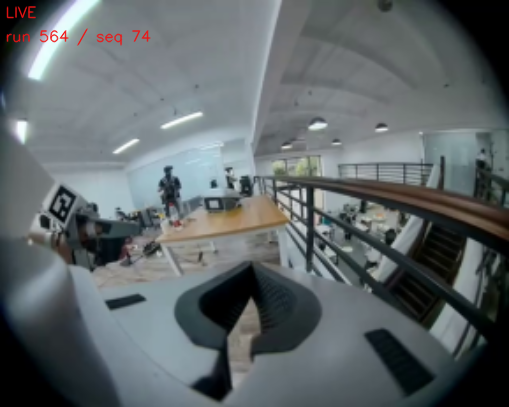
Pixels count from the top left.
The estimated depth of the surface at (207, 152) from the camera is 381 cm.
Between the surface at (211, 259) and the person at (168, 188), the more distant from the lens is the person at (168, 188).
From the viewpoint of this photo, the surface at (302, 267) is 113 cm away.
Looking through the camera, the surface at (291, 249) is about 146 cm away.
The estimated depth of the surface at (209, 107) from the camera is 315 cm.
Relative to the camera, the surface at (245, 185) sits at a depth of 514 cm.
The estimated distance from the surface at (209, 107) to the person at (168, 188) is 285 cm.
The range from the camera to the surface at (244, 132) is 364 cm.
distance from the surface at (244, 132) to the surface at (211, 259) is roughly 377 cm
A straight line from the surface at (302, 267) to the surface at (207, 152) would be 417 cm long.
